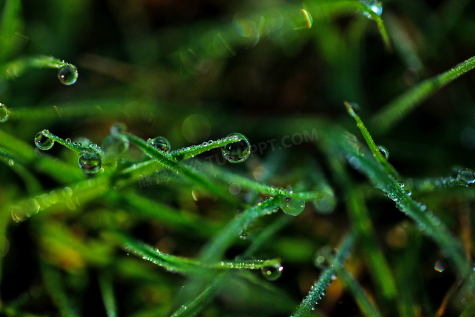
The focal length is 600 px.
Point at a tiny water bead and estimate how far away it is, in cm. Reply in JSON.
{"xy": [237, 149], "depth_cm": 5.0}
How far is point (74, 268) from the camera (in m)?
0.06
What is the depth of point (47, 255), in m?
0.06
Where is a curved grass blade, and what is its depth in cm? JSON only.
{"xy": [186, 261], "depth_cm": 5.0}
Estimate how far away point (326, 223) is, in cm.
6.5
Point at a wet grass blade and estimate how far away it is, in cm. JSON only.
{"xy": [325, 278], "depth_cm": 5.1}
